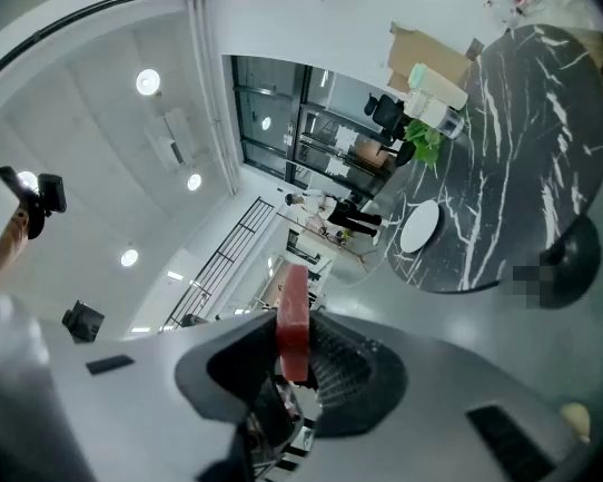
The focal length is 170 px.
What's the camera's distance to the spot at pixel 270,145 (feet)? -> 14.2 feet
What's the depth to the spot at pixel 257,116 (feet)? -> 11.9 feet
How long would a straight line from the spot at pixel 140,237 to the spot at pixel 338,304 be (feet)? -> 17.0 feet
